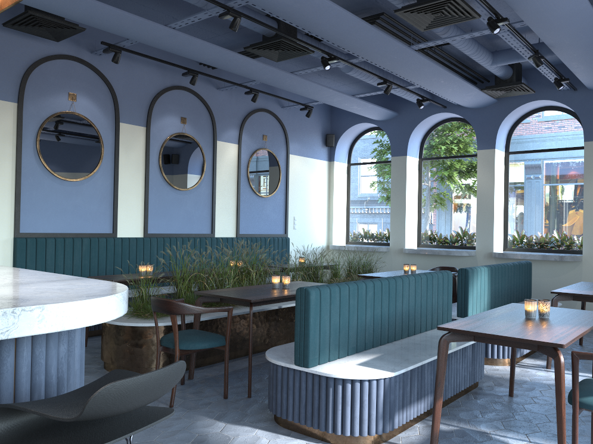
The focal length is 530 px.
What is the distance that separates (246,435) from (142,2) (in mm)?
4987

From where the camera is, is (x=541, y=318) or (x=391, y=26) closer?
(x=541, y=318)

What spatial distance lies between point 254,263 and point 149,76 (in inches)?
127

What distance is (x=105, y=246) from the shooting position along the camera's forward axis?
678cm

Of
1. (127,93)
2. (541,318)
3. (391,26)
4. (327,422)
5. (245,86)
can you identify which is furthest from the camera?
(245,86)

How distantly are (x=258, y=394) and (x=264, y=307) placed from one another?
58.8 inches

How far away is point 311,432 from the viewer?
3346 millimetres

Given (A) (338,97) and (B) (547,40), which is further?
(A) (338,97)

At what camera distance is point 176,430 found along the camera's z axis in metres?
3.41

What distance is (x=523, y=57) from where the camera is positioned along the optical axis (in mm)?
6885

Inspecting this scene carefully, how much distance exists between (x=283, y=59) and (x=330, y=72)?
2.19 m

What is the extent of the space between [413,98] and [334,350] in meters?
6.42

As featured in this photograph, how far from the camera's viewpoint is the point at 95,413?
4.11ft

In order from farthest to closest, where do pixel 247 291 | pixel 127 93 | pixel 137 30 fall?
pixel 127 93 → pixel 137 30 → pixel 247 291

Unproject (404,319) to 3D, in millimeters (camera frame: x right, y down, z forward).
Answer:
(872, 788, 4251)

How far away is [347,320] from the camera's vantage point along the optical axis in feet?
11.9

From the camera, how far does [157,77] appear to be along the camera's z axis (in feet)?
24.5

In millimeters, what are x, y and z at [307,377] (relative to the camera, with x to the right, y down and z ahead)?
(71, 978, 3317)

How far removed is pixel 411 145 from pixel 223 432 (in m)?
7.38

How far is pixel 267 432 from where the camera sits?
11.2 feet

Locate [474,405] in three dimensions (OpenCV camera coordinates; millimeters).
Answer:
(1360, 1399, 4037)

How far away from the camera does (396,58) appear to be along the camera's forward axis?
6.34 meters

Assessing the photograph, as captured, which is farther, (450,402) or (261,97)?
(261,97)
